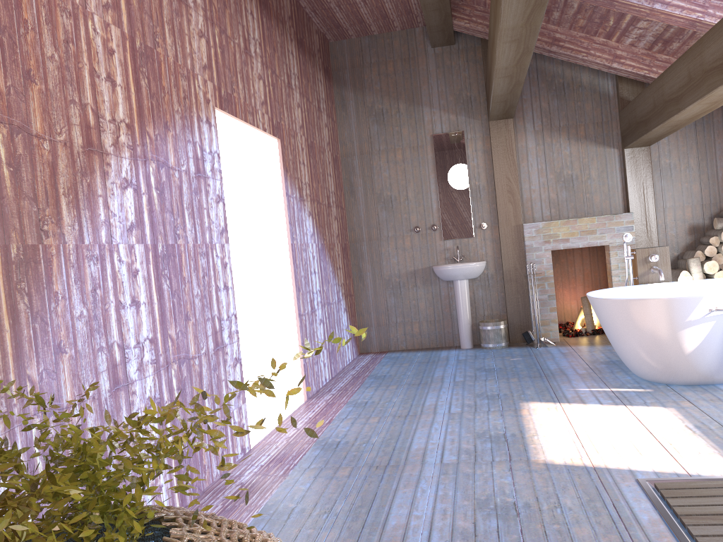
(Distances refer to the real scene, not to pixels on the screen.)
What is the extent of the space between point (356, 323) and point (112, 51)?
192 inches

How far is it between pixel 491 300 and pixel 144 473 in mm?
6415

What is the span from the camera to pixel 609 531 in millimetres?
2376

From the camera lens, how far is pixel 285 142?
5.25 m

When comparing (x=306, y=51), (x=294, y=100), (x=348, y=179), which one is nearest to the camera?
(x=294, y=100)

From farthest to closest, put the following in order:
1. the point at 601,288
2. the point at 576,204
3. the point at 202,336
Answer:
the point at 601,288, the point at 576,204, the point at 202,336

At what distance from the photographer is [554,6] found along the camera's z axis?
18.6ft

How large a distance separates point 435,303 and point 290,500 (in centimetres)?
439

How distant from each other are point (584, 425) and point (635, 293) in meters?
1.94

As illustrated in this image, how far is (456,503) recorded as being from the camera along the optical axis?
2.77 m

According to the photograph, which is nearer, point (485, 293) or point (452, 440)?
point (452, 440)

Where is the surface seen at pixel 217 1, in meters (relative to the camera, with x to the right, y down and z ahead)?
(-0.94, -1.76, 4.09)

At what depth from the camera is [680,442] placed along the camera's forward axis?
325cm

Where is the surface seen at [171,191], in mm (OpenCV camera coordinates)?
(-981, -411, 3240)

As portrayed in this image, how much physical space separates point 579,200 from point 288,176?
3.39 metres

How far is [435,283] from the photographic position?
7148 millimetres

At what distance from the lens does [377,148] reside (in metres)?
7.20

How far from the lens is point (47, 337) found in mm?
2241

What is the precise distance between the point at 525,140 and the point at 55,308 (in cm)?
569

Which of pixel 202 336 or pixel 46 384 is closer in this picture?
pixel 46 384

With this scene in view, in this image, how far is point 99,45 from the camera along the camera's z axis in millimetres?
2723

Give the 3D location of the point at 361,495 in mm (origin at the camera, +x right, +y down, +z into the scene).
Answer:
(2, 1066, 2979)

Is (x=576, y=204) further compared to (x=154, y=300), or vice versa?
(x=576, y=204)
